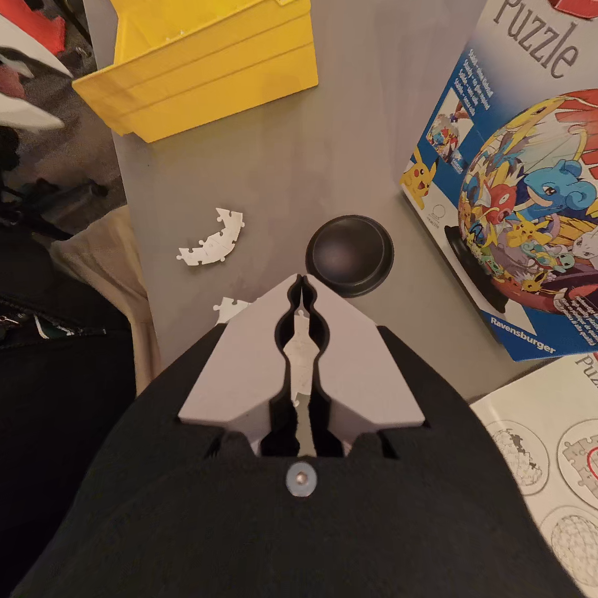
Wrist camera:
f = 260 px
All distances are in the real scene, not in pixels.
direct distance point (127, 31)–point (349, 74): 34.7 cm
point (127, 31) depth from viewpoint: 39.0 cm
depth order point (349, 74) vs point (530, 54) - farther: point (349, 74)
